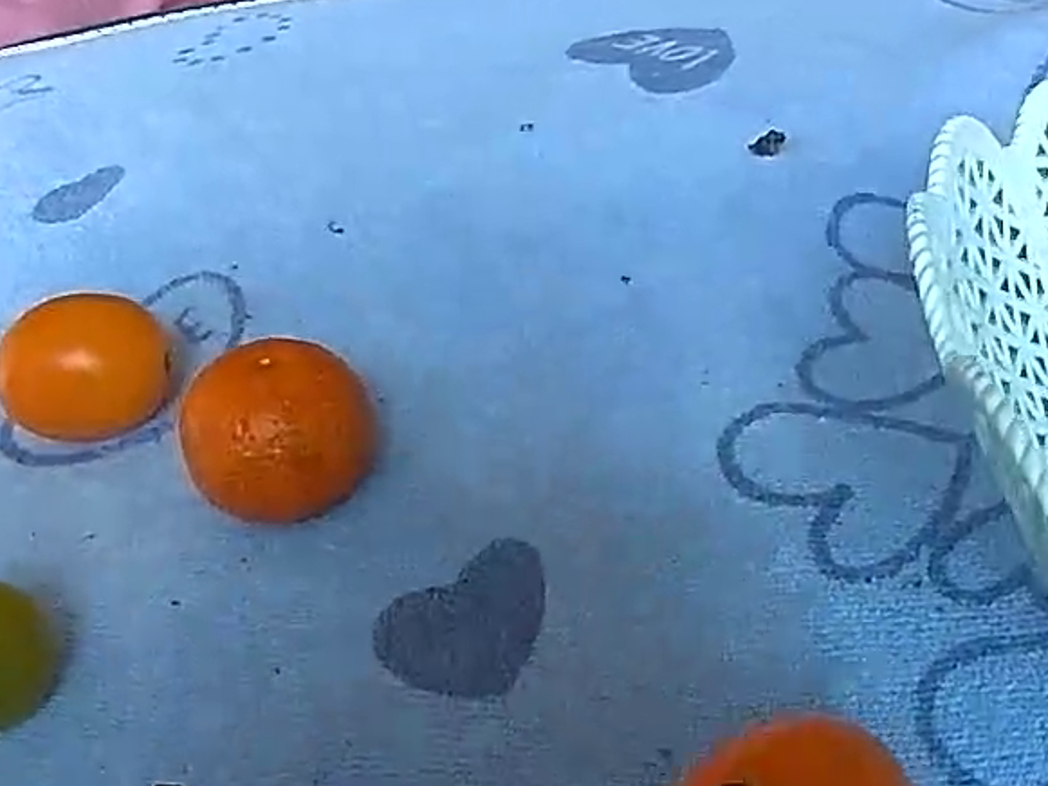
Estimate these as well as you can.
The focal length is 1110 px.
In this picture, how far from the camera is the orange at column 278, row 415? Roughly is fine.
212 millimeters
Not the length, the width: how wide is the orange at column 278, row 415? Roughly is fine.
40 millimeters
